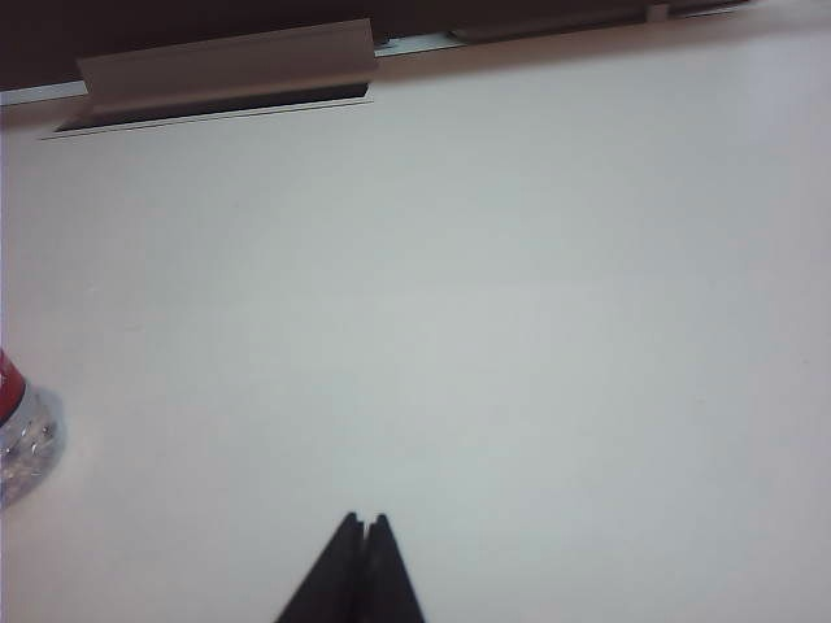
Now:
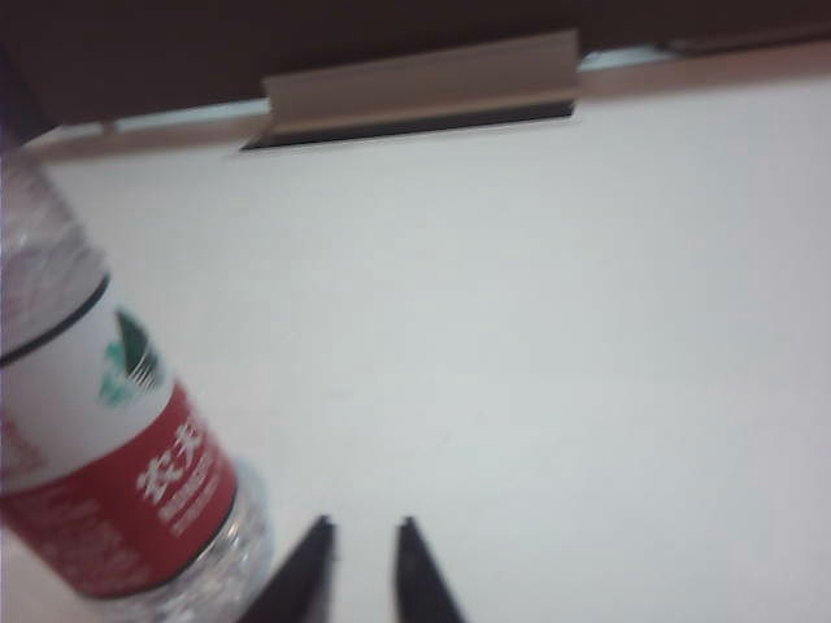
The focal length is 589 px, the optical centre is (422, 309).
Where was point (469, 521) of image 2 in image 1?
[225, 402]
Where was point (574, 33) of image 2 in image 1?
[366, 21]
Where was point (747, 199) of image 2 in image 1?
[478, 160]
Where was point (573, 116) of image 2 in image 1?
[366, 96]
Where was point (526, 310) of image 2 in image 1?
[297, 253]
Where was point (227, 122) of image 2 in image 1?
[44, 105]
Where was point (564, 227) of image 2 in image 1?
[340, 188]
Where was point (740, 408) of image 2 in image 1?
[431, 305]
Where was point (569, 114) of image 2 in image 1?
[363, 95]
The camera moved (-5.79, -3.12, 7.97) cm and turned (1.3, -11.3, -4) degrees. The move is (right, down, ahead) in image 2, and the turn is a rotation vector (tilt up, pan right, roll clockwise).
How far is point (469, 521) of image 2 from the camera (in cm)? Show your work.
Same point in image 1: (225, 402)
Lens distortion: small
Without the rotation = (225, 402) rotated by (-1.3, 11.3, 4) degrees = (341, 402)
Parallax in x = 341 − 469 = -128 px
Pixels from centre = 341 − 422 = -81 px
Depth = (focal length × move right − pixels from centre × move ahead) ÷ parallax = (589 × (-5.79) − (-81) × 7.97) ÷ (-128) = (-3410.31 − (-645.57)) ÷ (-128) = -2764.74 ÷ (-128) = 21.6 cm
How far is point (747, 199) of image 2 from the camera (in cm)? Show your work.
Same point in image 1: (478, 160)
Lens distortion: small
Without the rotation = (478, 160) rotated by (-1.3, 11.3, 4) degrees = (609, 177)
Parallax in x = 609 − 747 = -138 px
Pixels from centre = 609 − 422 = 187 px
Depth = (focal length × move right − pixels from centre × move ahead) ÷ parallax = (589 × (-5.79) − 187 × 7.97) ÷ (-138) = (-3410.31 − 1490.39) ÷ (-138) = -4900.7 ÷ (-138) = 35.5 cm
